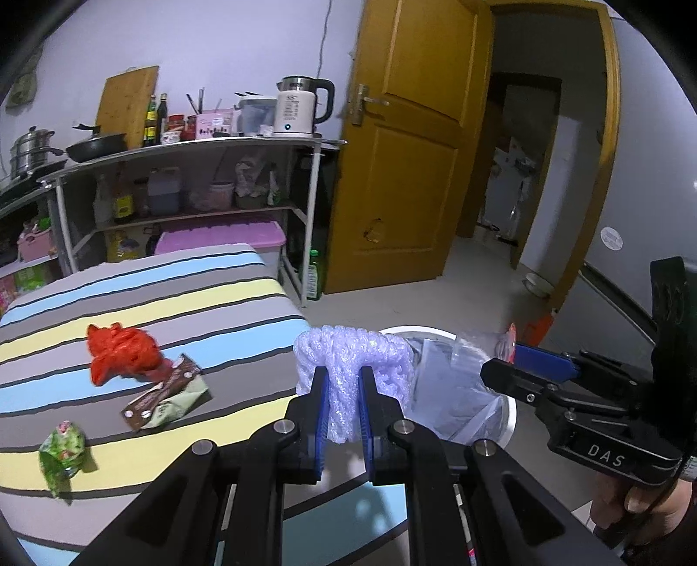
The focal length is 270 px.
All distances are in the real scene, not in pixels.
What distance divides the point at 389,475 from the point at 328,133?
1.481 m

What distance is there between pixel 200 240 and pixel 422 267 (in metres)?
1.194

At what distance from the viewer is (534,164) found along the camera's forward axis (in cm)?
251.4

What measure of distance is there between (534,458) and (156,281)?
1.055 meters

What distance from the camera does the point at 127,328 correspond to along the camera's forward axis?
0.197m

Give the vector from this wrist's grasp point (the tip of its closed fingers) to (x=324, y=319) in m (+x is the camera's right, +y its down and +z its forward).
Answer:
(-0.090, 0.029, 1.030)

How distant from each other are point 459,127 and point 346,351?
147.0 cm

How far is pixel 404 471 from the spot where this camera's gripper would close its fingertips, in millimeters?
70

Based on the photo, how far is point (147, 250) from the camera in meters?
1.000

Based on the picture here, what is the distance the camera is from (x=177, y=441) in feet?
0.553

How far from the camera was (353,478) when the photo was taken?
17.5 cm

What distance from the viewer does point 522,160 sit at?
2.541 metres

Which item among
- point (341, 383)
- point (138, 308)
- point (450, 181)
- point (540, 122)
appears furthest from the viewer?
point (540, 122)

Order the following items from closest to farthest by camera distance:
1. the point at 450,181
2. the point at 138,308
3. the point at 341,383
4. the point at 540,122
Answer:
1. the point at 341,383
2. the point at 138,308
3. the point at 450,181
4. the point at 540,122

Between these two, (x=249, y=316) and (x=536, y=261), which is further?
(x=536, y=261)

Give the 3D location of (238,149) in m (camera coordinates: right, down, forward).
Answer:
(-0.521, -0.754, 1.065)

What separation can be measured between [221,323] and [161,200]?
3.314 ft

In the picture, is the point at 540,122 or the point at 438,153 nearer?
the point at 438,153

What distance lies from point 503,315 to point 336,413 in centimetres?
165.8

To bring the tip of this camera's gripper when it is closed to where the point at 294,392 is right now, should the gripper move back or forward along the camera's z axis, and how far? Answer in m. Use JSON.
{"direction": "forward", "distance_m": 0.107}

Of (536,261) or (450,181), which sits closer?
(450,181)

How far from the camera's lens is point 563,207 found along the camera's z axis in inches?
63.70

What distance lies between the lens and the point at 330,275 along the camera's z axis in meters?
1.263

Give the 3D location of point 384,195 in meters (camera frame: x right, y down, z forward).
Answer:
(0.177, -0.496, 1.143)

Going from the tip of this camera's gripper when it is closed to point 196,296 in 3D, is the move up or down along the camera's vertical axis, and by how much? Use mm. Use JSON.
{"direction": "up", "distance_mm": 46}

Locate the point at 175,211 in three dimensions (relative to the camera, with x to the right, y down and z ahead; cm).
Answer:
(-75.2, -41.1, 96.3)

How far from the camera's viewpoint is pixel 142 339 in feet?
0.626
